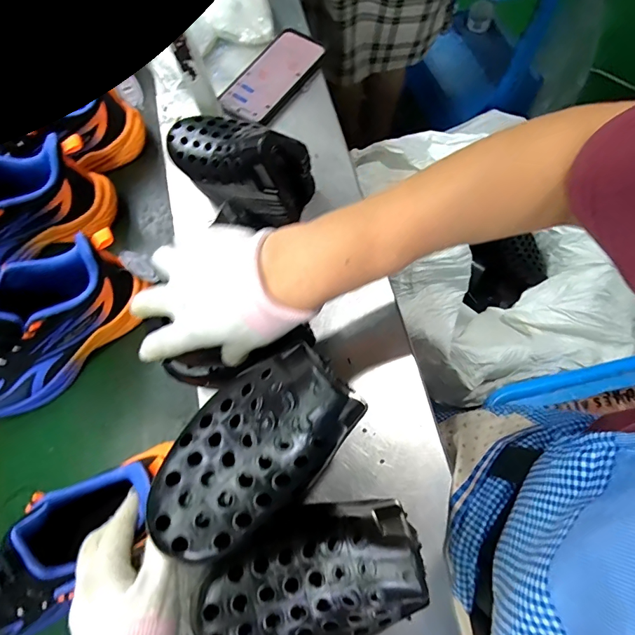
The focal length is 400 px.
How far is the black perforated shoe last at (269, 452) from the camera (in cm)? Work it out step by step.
Opposite edges: (156, 546), (330, 373)
Actual size ~ 14.4 cm
Apparent size = sqrt((330 - 156)**2 + (546 - 373)**2) = 245 px
Depth = focal length * actual size / apparent size = 400 * 14.4 / 245 = 23.5 cm
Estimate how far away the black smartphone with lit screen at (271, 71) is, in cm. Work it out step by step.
Opposite edges: (310, 37), (234, 116)
Actual size ~ 15.4 cm
Apparent size = sqrt((310 - 234)**2 + (116 - 37)**2) = 110 px
Depth = focal length * actual size / apparent size = 400 * 15.4 / 110 = 56.0 cm
